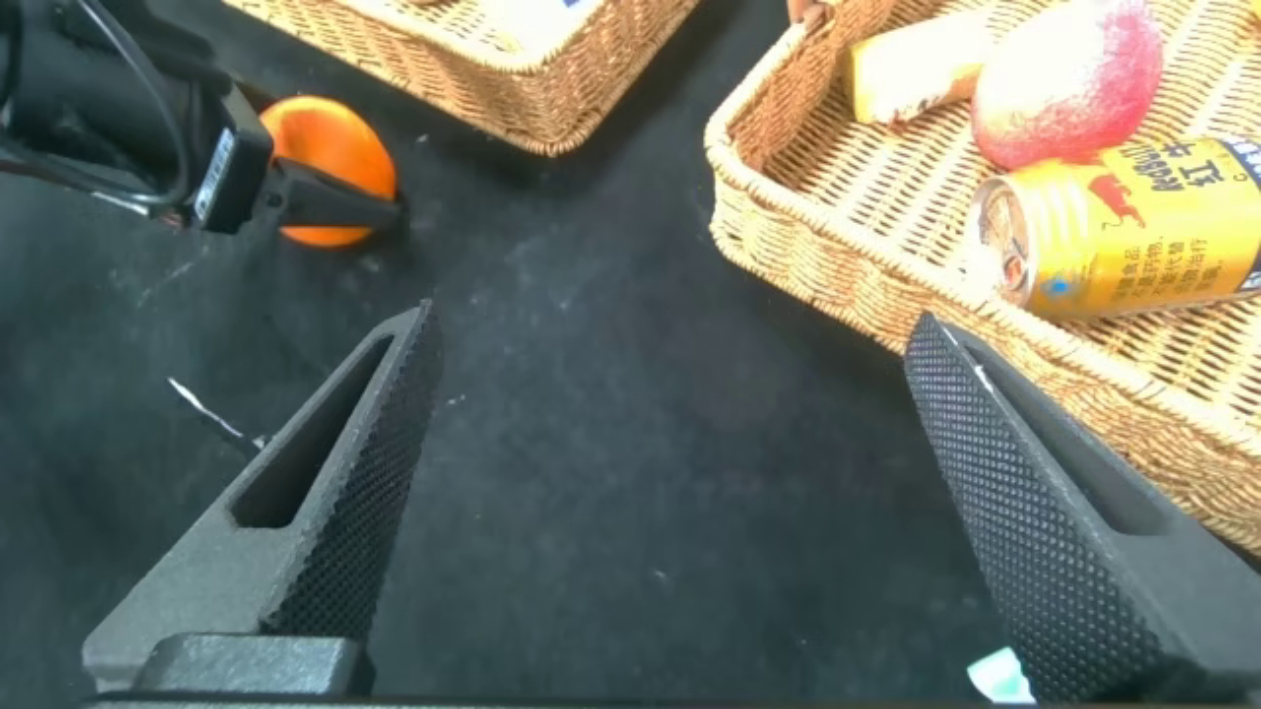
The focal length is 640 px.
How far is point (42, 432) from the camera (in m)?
0.348
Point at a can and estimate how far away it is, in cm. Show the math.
Pixel: (1110, 233)
Opposite edges: (1108, 150), (1122, 311)
Size in the image = √((1122 − 1108)² + (311 − 150)²) = 162 px
Physical size ≈ 6.1 cm
Depth = focal length × physical size / size in the image = 640 × 6.1 / 162 = 24.1 cm
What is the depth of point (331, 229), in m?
0.336
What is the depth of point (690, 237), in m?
0.333
